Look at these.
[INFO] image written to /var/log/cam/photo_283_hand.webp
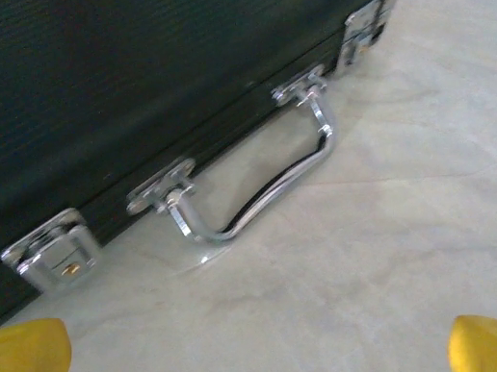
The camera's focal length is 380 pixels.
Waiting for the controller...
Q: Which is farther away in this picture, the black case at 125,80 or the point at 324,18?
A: the point at 324,18
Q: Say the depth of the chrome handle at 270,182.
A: about 19.3 centimeters
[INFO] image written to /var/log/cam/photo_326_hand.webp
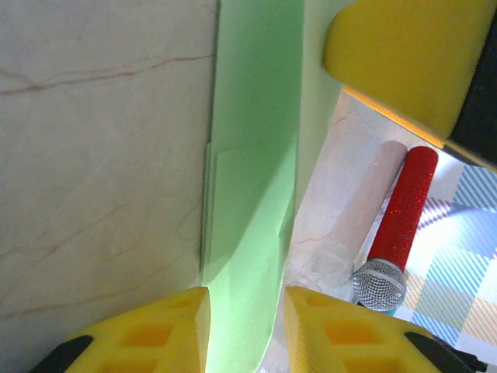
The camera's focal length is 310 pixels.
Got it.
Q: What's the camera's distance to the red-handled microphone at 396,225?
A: about 35.0 centimeters
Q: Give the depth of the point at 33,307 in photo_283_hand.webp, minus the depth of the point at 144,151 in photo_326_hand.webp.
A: 9.6 centimeters
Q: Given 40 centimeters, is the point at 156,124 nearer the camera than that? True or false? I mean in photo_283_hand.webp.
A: true
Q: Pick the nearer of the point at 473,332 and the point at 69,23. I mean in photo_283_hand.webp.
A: the point at 473,332
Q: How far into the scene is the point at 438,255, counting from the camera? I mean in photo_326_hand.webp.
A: about 60.2 centimeters
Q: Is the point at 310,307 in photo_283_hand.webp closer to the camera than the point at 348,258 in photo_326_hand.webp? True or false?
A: true
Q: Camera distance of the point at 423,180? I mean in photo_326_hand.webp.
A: about 38.2 centimeters
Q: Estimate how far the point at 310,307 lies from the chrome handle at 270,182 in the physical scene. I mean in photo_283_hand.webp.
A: about 6.4 centimeters
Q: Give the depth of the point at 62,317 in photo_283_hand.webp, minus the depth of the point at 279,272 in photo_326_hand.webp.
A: 6.9 centimeters
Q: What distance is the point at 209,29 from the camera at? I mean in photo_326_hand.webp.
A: about 7.3 centimeters
